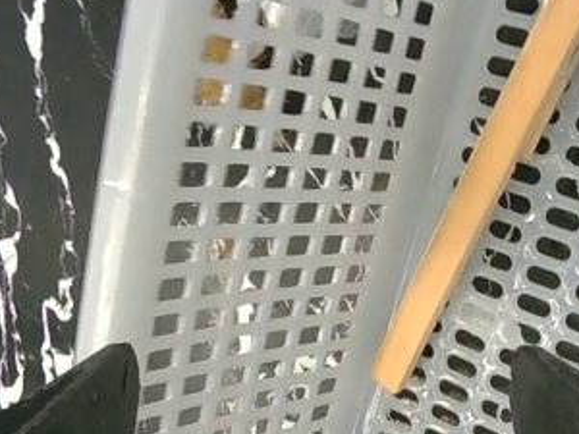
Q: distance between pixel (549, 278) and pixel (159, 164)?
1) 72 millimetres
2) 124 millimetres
2
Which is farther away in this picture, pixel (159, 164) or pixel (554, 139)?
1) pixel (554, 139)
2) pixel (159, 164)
1
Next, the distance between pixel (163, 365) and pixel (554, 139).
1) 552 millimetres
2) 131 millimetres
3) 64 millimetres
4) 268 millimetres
2
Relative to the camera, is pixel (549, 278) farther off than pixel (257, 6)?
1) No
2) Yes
2
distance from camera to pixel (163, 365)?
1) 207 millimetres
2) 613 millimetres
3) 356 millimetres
1
